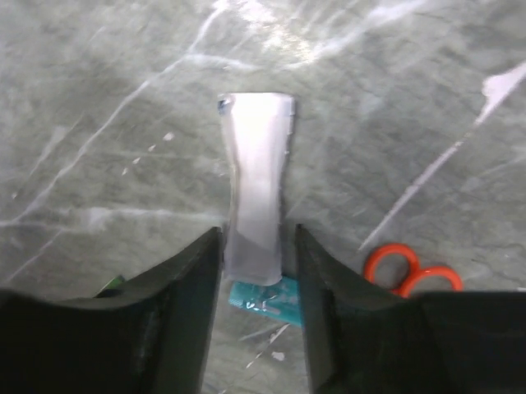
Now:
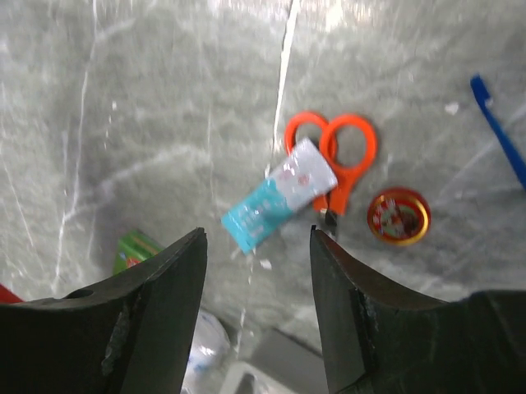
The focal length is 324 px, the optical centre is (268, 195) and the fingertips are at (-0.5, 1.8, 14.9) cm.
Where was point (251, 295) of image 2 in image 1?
[242, 379]
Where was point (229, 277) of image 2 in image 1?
[224, 356]
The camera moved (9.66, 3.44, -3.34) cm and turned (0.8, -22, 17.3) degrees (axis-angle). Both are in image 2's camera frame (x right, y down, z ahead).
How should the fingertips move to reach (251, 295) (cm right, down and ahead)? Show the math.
In image 1: (242, 379)
Lens distortion: small
With the camera's turn undone = (242, 379) rotated by (-0.8, 22, -17.3) degrees = (432, 380)
Parallax in x = 432 - 251 = 181 px
Pixels from centre = 432 - 268 = 164 px
Depth = (focal length * move right - pixels from centre * move ahead) / parallax = (324 * 9.66 - 164 * (-3.34)) / 181 = (3129.84 - (-547.76)) / 181 = 3677.6 / 181 = 20.3 cm
Right of the camera = (x - centre x) * depth / focal length = (251 - 268) * 20.3 / 324 = -1.1 cm
Down from the camera = (y - centre y) * depth / focal length = (295 - 195) * 20.3 / 324 = 6.3 cm
Offset = (right, down, depth) - fingertips = (-1.1, 6.3, 20.3) - (-0.5, 1.8, 14.9) = (-0.6, 4.5, 5.4) cm
Is that point where the fingertips would close? no
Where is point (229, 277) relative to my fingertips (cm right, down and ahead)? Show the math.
In image 1: (224, 356)
Lens distortion: small
With the camera's turn undone = (224, 356) rotated by (-0.8, 22, -17.3) degrees = (403, 357)
Parallax in x = 403 - 229 = 174 px
Pixels from centre = 403 - 268 = 135 px
Depth = (focal length * move right - pixels from centre * move ahead) / parallax = (324 * 9.66 - 135 * (-3.34)) / 174 = (3129.84 - (-450.9)) / 174 = 3580.74 / 174 = 20.6 cm
Right of the camera = (x - centre x) * depth / focal length = (229 - 268) * 20.6 / 324 = -2.5 cm
Down from the camera = (y - centre y) * depth / focal length = (277 - 195) * 20.6 / 324 = 5.2 cm
Offset = (right, down, depth) - fingertips = (-2.5, 5.2, 20.6) - (-0.5, 1.8, 14.9) = (-2.0, 3.4, 5.7) cm
Is that point where the fingertips would close? no
